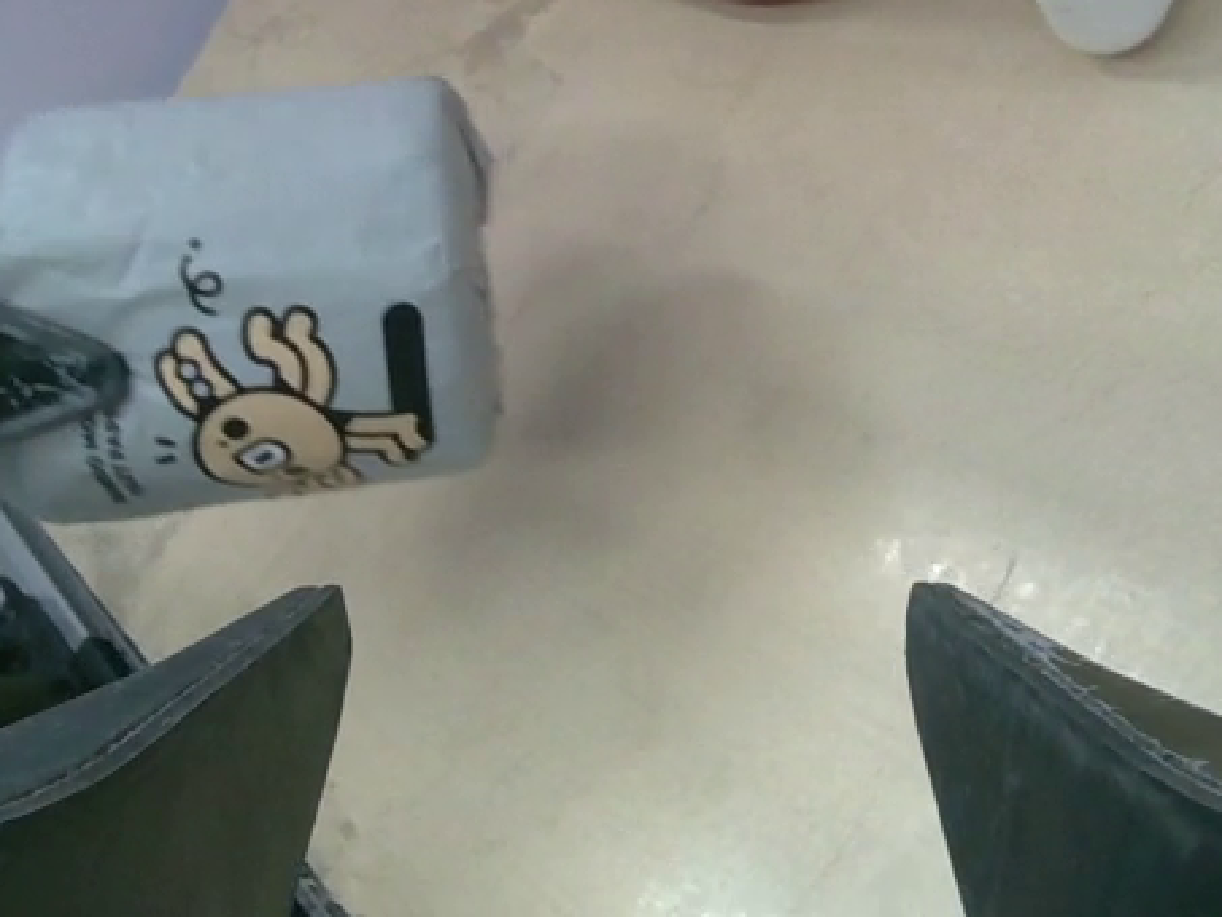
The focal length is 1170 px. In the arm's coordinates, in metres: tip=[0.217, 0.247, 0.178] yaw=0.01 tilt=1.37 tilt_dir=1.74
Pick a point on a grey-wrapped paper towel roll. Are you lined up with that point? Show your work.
Grey-wrapped paper towel roll: pixel (238, 230)
Spot straight below the gripper: (1077, 793)
Gap right in the image ≈ -0.119 m
Gap up in the image ≈ 0.117 m
Image right, in the arm's axes = (cos(yaw), sin(yaw)) = (cos(0.01), sin(0.01)) = (1.000, 0.010)
Image up, in the arm's axes = (-sin(yaw), cos(yaw)) = (-0.010, 1.000)
Move = gap right × image right + gap up × image up = -0.119 × (1.000, 0.010) + 0.117 × (-0.010, 1.000) = (-0.120, 0.116) m
New position = tip + move = (0.217, 0.247) + (-0.120, 0.116) = (0.097, 0.363) m
Distance to move = √((-0.120)² + 0.116²) = 0.167 m
Lined up (within 0.02 m)? 0.167 ≥ 0.02, so no
